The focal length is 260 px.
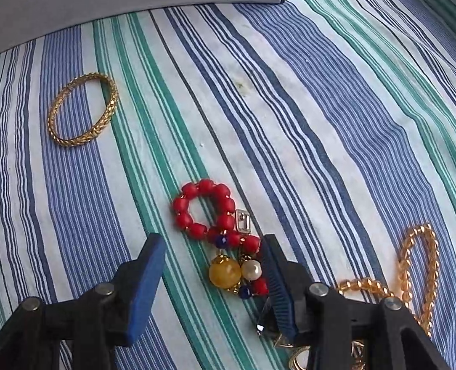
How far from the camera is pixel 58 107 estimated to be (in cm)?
17.8

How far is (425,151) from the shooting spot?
5.87 inches

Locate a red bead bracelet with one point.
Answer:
(204, 213)

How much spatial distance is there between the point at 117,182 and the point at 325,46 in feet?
0.62

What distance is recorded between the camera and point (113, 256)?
14.5 cm

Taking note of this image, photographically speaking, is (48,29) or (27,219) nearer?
(27,219)

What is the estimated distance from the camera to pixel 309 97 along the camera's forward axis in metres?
0.17

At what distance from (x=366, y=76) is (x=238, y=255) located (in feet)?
0.54

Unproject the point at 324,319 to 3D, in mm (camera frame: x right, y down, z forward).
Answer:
(29, 40, 66)

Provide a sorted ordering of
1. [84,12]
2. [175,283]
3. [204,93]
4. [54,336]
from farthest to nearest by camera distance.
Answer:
[84,12] > [204,93] > [175,283] > [54,336]

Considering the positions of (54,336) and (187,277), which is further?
(187,277)

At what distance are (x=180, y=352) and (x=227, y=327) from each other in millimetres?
33

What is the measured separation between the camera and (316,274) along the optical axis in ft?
0.45

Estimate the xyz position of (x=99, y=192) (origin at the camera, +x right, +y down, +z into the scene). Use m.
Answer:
(-0.085, 0.006, 0.156)

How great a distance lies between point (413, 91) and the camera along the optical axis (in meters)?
0.16

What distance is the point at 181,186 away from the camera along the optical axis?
0.15 m

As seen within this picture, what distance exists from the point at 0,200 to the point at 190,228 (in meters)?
0.18

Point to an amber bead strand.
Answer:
(433,264)

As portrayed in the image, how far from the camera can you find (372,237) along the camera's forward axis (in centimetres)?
13.8
